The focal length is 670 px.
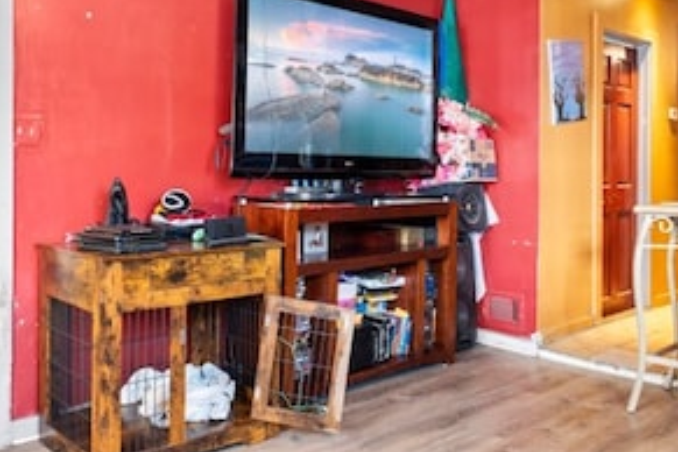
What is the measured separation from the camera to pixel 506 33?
397 centimetres

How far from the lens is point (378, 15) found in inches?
136

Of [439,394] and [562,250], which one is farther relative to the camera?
[562,250]

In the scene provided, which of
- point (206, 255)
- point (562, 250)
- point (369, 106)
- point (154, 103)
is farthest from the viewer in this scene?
point (562, 250)

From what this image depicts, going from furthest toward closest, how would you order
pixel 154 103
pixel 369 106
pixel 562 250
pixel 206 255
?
pixel 562 250, pixel 369 106, pixel 154 103, pixel 206 255

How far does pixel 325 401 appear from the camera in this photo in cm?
310

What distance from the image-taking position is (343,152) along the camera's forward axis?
11.1ft

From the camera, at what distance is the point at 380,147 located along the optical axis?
356 centimetres

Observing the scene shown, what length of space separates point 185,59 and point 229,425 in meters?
1.56

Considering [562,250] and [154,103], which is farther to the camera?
[562,250]

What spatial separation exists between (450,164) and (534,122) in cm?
55

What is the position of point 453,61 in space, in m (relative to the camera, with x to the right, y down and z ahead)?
(0.70, -1.02, 4.07)

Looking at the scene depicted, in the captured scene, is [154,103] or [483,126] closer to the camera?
[154,103]

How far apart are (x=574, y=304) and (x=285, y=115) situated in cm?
226

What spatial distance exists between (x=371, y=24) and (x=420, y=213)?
1.01 metres

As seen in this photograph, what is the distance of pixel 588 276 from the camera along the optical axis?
435 cm

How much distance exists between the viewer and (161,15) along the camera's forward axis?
2901mm

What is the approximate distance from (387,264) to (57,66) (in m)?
1.74

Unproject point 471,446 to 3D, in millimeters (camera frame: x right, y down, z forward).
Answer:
(503, 817, 2655)

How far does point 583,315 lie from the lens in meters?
4.31

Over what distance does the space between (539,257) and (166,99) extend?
2282mm

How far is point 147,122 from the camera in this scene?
2.91m

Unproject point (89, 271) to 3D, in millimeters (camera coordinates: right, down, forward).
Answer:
(-830, 141, 2286)
